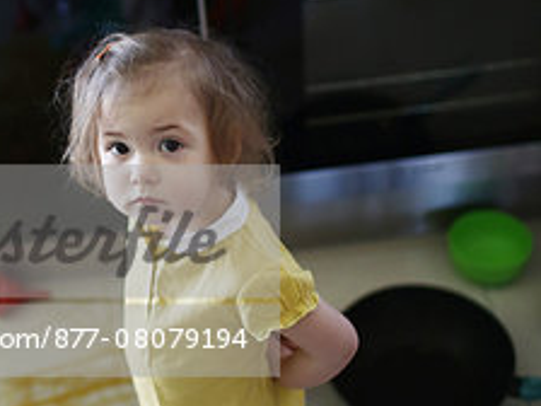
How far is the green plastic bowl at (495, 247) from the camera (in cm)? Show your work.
Edges: (446, 246), (533, 246)
Physical size ~ 14.8 cm
Size in the image = 533 - 446 = 87 px
Focal length ~ 940 px
Distance = focal length * physical size / size in the image = 940 * 14.8 / 87 = 159.9 cm
